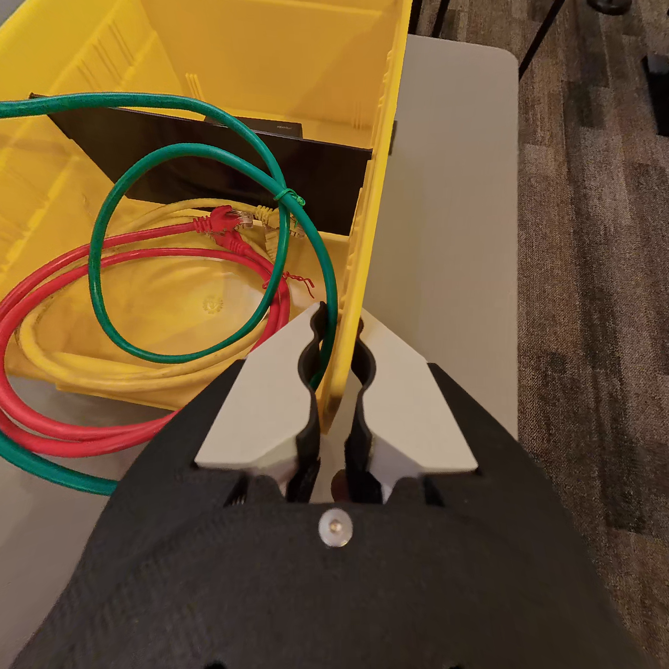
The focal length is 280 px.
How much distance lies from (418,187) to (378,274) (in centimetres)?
9.7

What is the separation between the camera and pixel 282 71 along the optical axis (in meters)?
0.237

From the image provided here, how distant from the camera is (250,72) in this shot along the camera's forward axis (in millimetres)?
242

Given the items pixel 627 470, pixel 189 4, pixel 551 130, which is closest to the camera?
pixel 189 4

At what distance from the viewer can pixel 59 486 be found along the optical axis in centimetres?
17.1

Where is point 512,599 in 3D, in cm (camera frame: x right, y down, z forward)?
(2.7, 4.0, 4.2)

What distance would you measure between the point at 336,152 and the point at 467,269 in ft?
0.447

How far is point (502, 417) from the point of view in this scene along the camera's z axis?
190 millimetres

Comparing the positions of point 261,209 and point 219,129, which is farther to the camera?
point 261,209

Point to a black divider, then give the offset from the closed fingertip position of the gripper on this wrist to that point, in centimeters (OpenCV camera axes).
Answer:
[216, 178], offset (-8.1, -9.1, 3.9)

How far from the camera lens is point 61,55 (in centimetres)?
17.0

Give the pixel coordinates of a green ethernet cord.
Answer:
[98,260]

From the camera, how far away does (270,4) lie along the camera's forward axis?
202 mm

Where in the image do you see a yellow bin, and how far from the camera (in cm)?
(253,54), 23.0 cm

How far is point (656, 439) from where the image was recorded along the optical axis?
0.885 meters

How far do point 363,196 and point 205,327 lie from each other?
5.47 inches

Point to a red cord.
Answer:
[72,430]

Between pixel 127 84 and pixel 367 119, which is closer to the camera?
pixel 127 84

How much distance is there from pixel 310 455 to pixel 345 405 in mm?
116

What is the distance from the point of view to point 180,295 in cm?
20.9

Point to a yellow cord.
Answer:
[112,383]

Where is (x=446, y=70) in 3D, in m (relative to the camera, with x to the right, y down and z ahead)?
(0.122, -0.287, 0.306)
